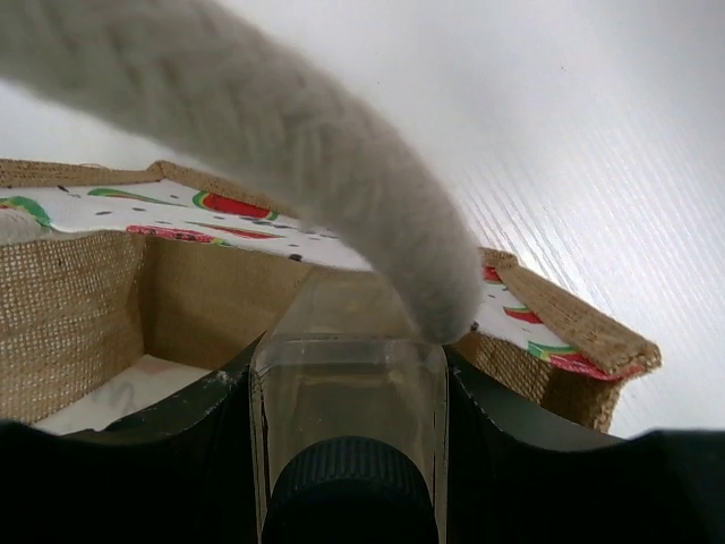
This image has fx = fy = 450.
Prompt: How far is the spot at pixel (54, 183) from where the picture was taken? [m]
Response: That's 0.17m.

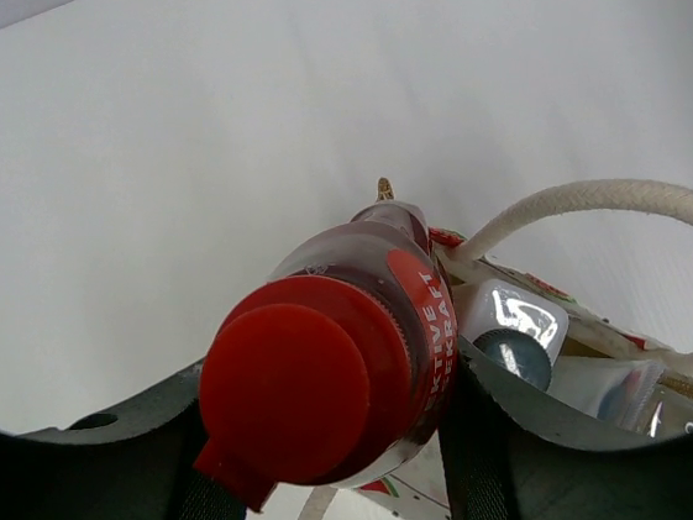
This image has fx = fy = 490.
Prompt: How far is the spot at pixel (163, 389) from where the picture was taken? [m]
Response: That's 0.09m.

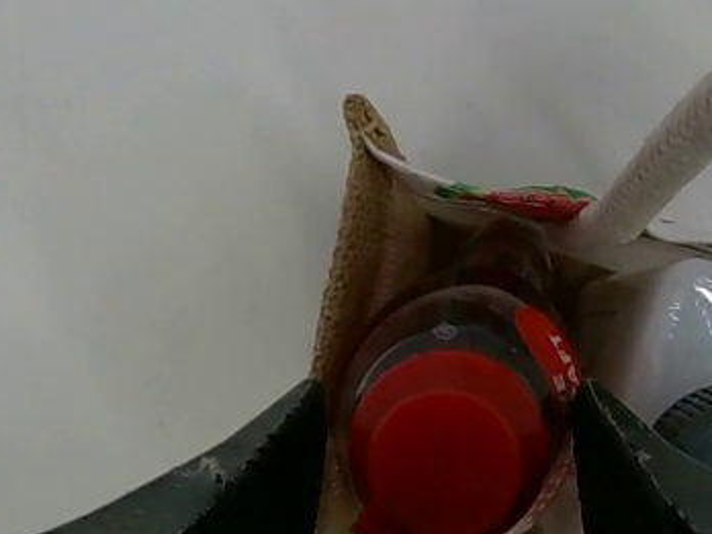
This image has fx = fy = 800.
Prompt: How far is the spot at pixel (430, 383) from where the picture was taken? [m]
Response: That's 0.11m.

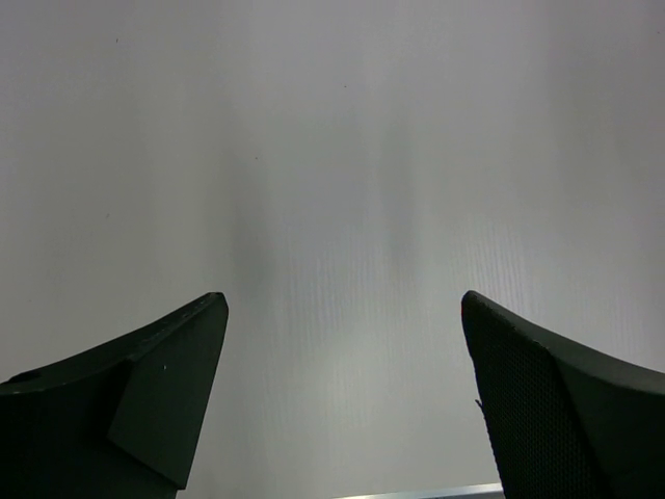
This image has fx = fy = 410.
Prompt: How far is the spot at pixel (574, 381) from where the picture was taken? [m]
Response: That's 0.08m.

